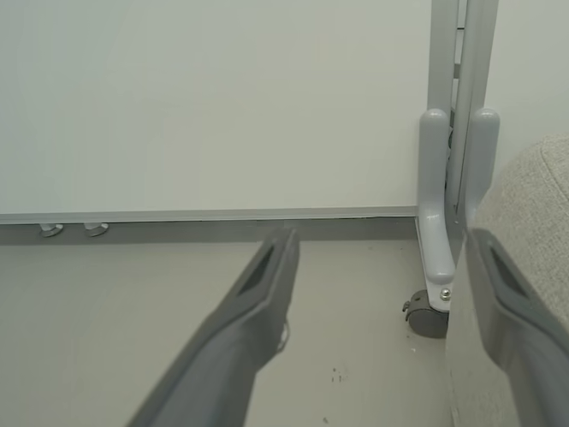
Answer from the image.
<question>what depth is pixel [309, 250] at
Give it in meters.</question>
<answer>Close to 0.692 meters.</answer>
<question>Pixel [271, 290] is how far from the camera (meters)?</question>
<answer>The depth is 0.091 meters.</answer>
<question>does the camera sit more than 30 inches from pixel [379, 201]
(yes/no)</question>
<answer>No</answer>
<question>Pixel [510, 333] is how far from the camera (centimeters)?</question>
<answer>It's roughly 7.5 centimeters from the lens.</answer>
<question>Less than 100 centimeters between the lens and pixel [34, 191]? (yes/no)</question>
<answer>Yes</answer>
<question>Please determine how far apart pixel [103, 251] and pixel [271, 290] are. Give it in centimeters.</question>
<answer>About 74.7 centimeters.</answer>
